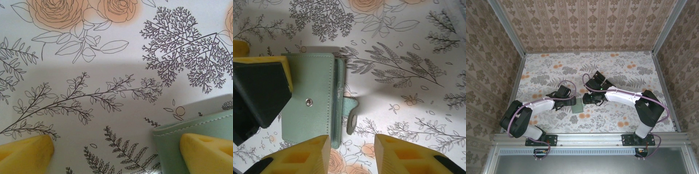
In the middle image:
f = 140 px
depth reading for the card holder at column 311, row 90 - 146 millimeters.
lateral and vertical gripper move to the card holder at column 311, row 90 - Left by 41 millimeters, up by 6 millimeters.
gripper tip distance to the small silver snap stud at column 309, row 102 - 74 millimeters.
